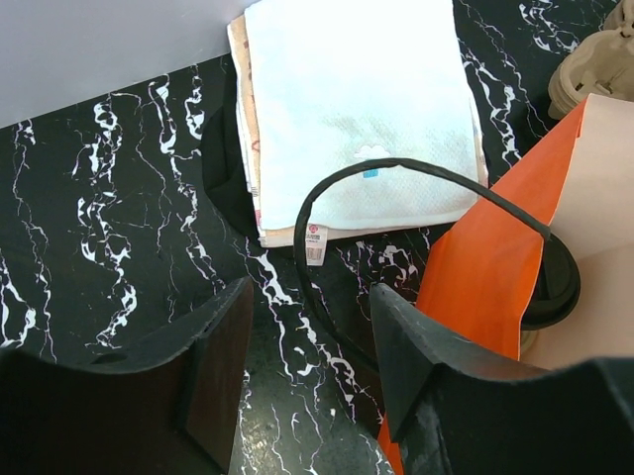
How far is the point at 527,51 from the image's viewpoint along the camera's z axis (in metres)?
0.49

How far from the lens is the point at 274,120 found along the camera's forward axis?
0.42m

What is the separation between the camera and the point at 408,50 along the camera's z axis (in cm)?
42.1

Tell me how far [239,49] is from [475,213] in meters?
0.32

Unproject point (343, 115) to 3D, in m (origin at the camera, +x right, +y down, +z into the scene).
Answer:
(0.027, -0.136, 0.416)

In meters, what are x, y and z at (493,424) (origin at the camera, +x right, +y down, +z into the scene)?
(0.025, 0.026, 0.054)

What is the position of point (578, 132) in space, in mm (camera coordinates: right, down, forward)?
(110, -46, 162)

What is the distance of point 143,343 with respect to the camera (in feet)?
0.26

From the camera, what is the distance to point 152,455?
2.51 inches

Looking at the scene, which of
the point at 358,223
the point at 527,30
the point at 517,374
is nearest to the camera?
the point at 517,374

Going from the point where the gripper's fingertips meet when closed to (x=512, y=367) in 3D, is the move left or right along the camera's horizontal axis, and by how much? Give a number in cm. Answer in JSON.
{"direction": "right", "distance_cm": 3.7}

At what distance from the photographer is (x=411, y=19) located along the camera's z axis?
42.5 centimetres

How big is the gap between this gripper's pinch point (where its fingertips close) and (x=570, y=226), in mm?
241

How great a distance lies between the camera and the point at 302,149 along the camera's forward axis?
1.363ft

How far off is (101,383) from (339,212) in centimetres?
37.0

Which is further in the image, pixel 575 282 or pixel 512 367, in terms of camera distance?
pixel 575 282

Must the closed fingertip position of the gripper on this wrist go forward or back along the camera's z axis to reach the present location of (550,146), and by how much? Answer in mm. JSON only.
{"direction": "forward", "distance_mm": 32}

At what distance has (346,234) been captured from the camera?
1.344ft

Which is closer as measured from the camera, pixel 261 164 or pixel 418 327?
pixel 418 327

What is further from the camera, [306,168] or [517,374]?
[306,168]

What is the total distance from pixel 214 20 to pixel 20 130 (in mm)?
273

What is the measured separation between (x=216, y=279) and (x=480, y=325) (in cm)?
30.1

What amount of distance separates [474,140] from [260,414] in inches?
14.10

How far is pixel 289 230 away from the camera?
400 mm

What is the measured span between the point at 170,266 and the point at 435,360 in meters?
0.39

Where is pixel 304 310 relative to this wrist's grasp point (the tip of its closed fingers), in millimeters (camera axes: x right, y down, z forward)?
(-13, 53, 258)

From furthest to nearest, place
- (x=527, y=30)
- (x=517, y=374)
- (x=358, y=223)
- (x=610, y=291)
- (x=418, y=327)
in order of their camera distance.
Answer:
(x=527, y=30)
(x=358, y=223)
(x=610, y=291)
(x=418, y=327)
(x=517, y=374)
